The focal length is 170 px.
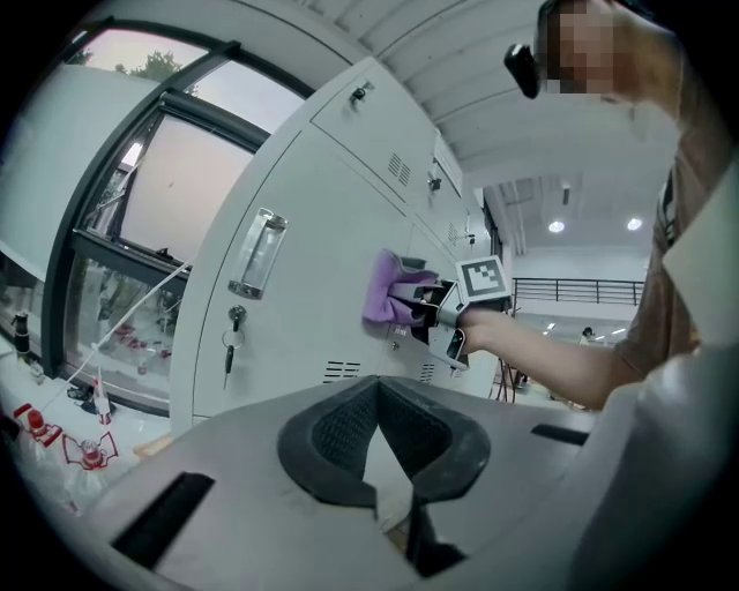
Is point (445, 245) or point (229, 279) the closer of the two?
point (229, 279)

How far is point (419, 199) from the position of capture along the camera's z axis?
397mm

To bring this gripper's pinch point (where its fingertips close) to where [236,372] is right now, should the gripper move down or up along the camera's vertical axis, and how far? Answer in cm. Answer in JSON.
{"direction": "down", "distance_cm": 4.2}

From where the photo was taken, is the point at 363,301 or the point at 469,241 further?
the point at 469,241

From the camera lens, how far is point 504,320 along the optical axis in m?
0.202

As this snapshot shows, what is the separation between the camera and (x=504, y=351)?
195mm

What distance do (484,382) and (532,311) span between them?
5.604 metres

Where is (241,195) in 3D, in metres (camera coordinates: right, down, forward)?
(-0.155, -0.118, 0.164)

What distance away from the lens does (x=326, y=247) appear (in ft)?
0.803

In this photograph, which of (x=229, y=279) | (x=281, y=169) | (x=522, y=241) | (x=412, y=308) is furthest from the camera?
(x=522, y=241)

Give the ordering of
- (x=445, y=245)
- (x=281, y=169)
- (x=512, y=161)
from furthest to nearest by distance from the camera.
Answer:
1. (x=512, y=161)
2. (x=445, y=245)
3. (x=281, y=169)

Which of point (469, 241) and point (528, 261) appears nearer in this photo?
point (469, 241)

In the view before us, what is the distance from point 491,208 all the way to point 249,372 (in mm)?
5534

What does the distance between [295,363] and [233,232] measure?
7.23 inches

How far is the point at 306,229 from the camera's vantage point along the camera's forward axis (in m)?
0.224

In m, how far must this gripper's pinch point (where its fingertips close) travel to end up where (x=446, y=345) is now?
0.151

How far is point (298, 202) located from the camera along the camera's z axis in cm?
21.2

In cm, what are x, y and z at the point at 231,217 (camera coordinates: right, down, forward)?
(-16.2, -8.9, 16.0)

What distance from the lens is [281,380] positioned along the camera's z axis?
0.207 meters

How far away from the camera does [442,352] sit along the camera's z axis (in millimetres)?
225

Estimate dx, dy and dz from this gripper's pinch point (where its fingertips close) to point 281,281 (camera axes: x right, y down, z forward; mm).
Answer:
(-122, -70, 96)

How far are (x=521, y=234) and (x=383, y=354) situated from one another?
626.5 centimetres

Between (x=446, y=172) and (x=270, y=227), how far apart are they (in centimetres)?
59.3

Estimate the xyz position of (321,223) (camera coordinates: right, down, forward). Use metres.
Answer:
(-0.072, -0.103, 0.237)

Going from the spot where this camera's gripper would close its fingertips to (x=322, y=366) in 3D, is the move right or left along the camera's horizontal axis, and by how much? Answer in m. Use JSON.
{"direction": "left", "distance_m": 0.082}

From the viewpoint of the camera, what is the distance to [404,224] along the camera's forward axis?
0.361 metres

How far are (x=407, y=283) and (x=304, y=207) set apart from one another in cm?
20.8
